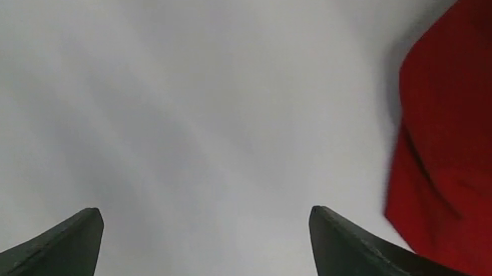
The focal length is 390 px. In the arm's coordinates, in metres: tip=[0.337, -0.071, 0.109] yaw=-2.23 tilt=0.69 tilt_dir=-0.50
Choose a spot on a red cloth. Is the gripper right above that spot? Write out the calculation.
Red cloth: pixel (456, 206)
Going straight down, the gripper lands at: (225, 167)
Gap right in the image ≈ 0.140 m
Gap up in the image ≈ -0.021 m
Image right, in the arm's axes = (cos(yaw), sin(yaw)) = (cos(-2.23), sin(-2.23)) = (-0.612, -0.790)
Image up, in the arm's axes = (-sin(yaw), cos(yaw)) = (0.790, -0.612)
Move = gap right × image right + gap up × image up = 0.140 × (-0.612, -0.790) + (-0.021) × (0.790, -0.612) = (-0.102, -0.098) m
Goal = tip + move = (0.337, -0.071) + (-0.102, -0.098) = (0.235, -0.169) m
Length of the move = √((-0.102)² + (-0.098)²) = 0.141 m
Lined up (within 0.02 m)? 0.141 ≥ 0.02, so no
